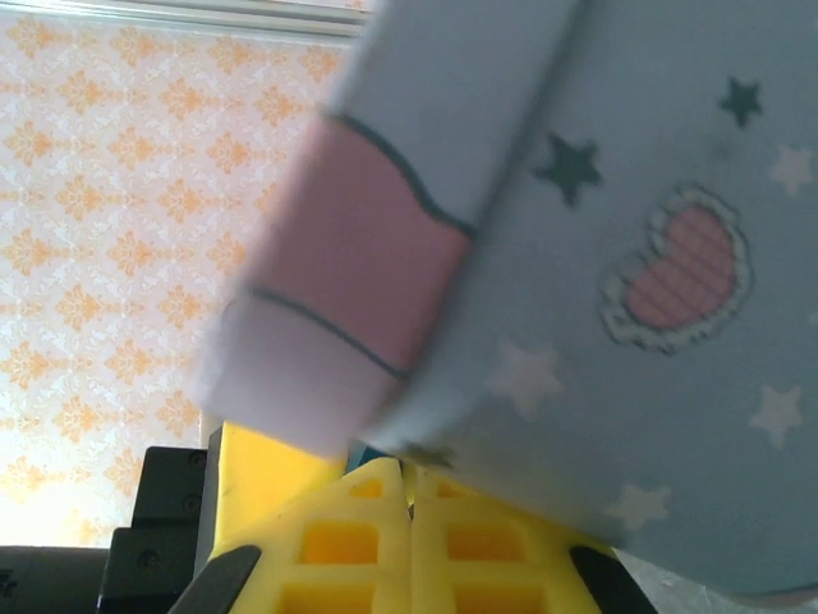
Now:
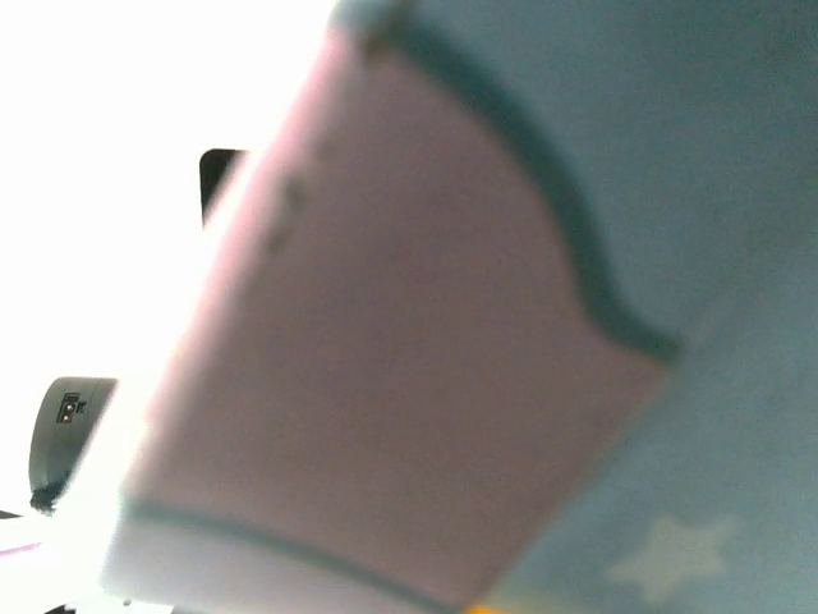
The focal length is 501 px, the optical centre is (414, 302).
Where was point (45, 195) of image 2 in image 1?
[17, 332]
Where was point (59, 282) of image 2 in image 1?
[10, 423]
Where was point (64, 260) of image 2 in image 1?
[21, 399]
